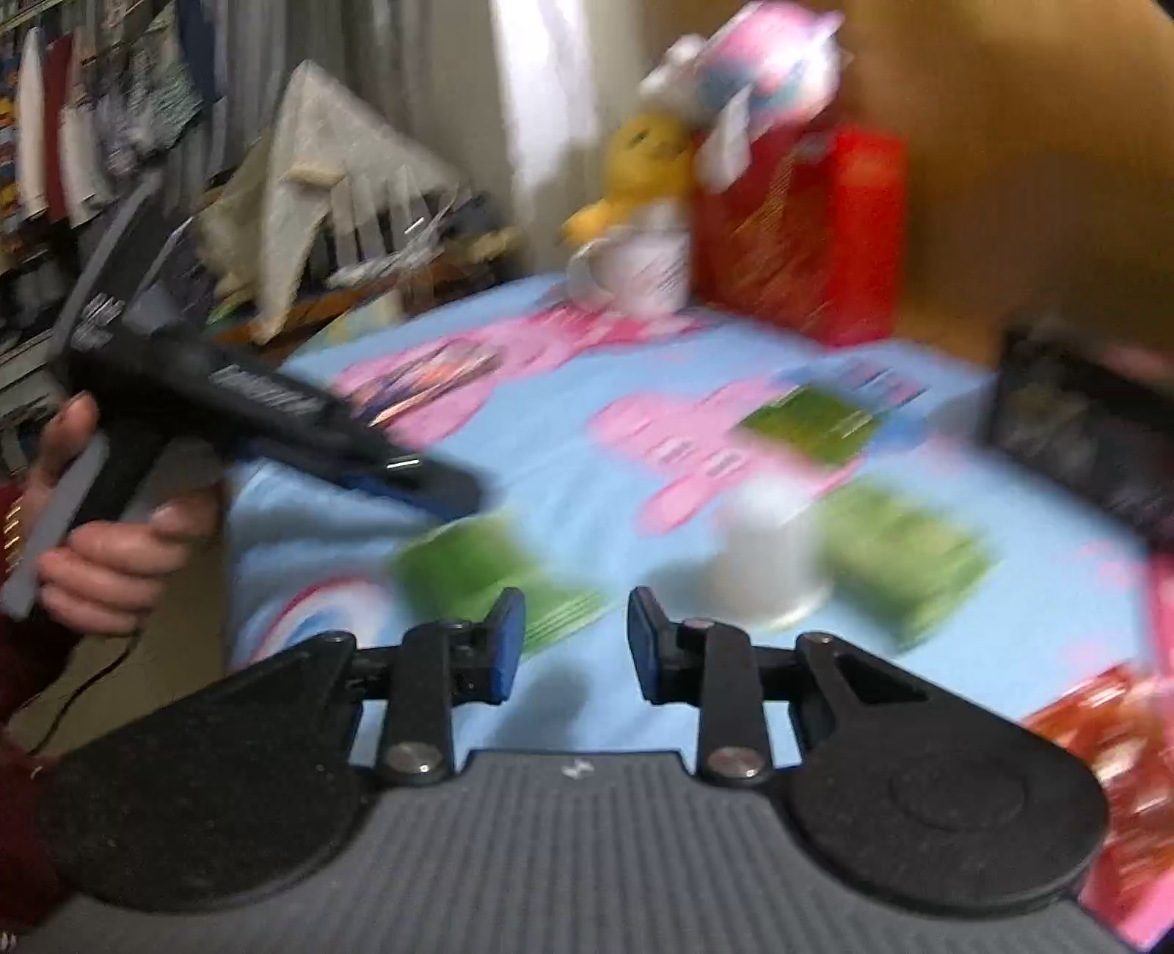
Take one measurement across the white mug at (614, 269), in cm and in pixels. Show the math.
Actual size: about 12.9 cm
Endpoints: (568, 266), (690, 275)
Apparent size = sqrt((690 - 568)^2 + (275 - 266)^2) = 122 px
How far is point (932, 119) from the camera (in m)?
0.349
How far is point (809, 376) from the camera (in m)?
0.388
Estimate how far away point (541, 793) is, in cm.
5.2
